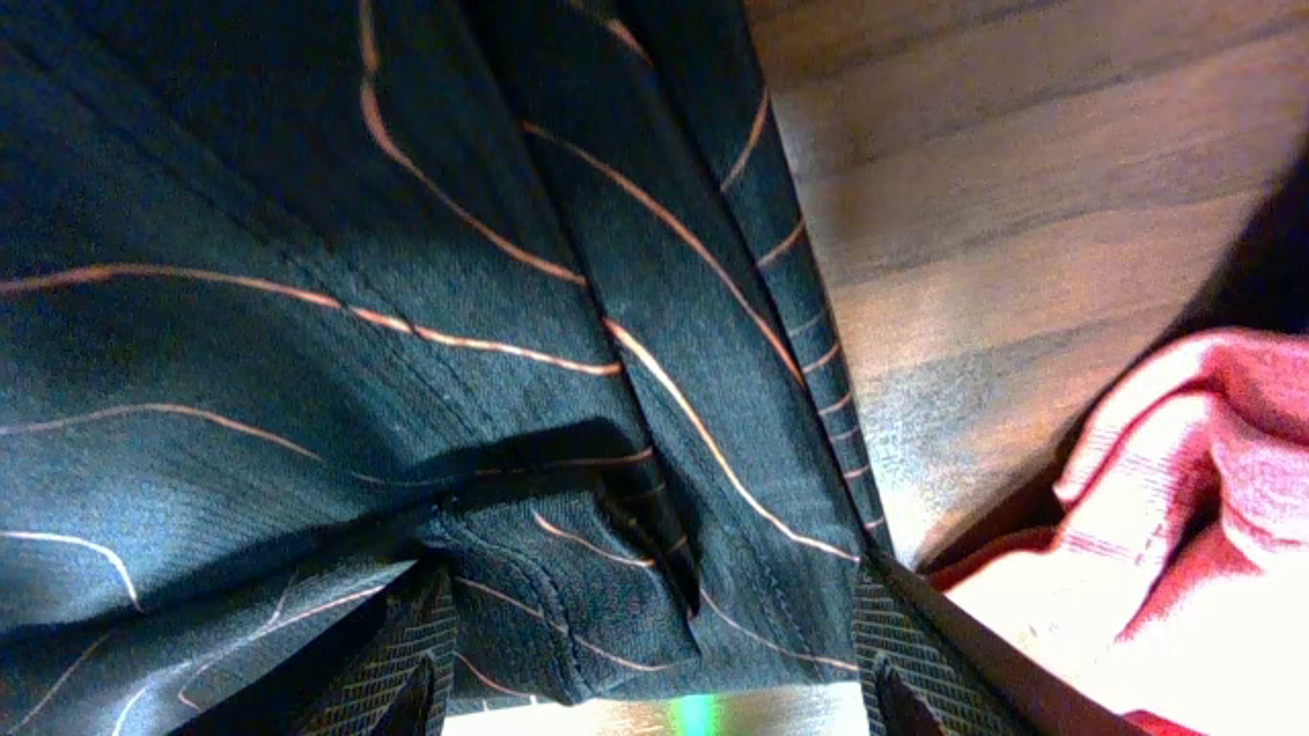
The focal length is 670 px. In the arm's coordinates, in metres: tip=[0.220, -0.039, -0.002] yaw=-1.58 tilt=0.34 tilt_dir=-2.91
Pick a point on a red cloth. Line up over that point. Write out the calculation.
Red cloth: at (1148, 595)
Where the gripper would land: (646, 597)
Error right in the picture ≈ 0.075 m
Error up in the picture ≈ -0.003 m
Picture right, in the arm's axes = (cos(yaw), sin(yaw)) = (cos(-1.58), sin(-1.58)) = (-0.009, -1.000)
Picture up, in the arm's axes = (-sin(yaw), cos(yaw)) = (1.000, -0.009)
Move = error right · picture right + error up · picture up = 0.075 · (-0.009, -1.000) + (-0.003) · (1.000, -0.009) = (-0.004, -0.075) m
New position = tip + move = (0.220, -0.039) + (-0.004, -0.075) = (0.216, -0.114) m
Length of the move = √((-0.004)² + (-0.075)²) = 0.075 m
Lined up before the move (within 0.02 m)? 0.075 ≥ 0.02, so no
